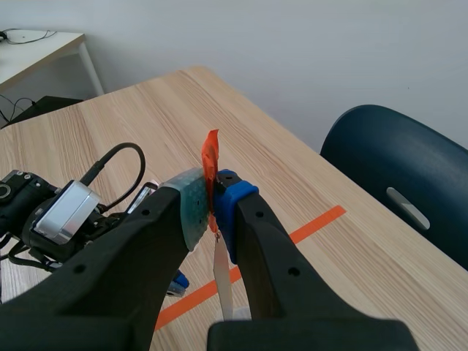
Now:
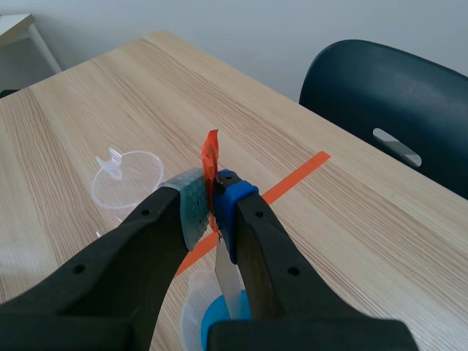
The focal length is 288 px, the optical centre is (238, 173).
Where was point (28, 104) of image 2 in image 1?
[75, 121]
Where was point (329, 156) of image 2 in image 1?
[345, 211]
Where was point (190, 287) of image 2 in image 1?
[209, 316]
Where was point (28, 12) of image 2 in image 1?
[81, 31]
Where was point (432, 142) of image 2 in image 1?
[441, 209]
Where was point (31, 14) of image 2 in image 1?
[83, 34]
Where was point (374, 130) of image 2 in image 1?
[388, 189]
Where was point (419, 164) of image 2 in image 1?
[427, 227]
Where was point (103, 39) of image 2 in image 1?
[144, 63]
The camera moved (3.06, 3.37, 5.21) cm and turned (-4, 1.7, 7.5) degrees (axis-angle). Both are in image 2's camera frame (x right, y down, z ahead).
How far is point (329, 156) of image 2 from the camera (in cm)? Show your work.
In image 1: (345, 211)
Lens distortion: small
Corrected for the turn = (345, 211) rotated by (4, -1.7, -7.5) degrees = (338, 177)
Disparity in y = 177 − 156 = 21 px
Pixels from centre = 177 − 173 = 4 px
Depth = (focal length × move down − pixels from centre × move ahead) / disparity = (288 × 3.37 − 4 × 5.21) / 21 = (970.56 − 20.84) / 21 = 949.72 / 21 = 45.2 cm
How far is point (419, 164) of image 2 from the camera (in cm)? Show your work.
In image 1: (427, 227)
Lens distortion: small
Corrected for the turn = (427, 227) rotated by (4, -1.7, -7.5) degrees = (418, 182)
Disparity in y = 182 − 164 = 18 px
Pixels from centre = 182 − 173 = 9 px
Depth = (focal length × move down − pixels from centre × move ahead) / disparity = (288 × 3.37 − 9 × 5.21) / 18 = (970.56 − 46.89) / 18 = 923.67 / 18 = 51.3 cm
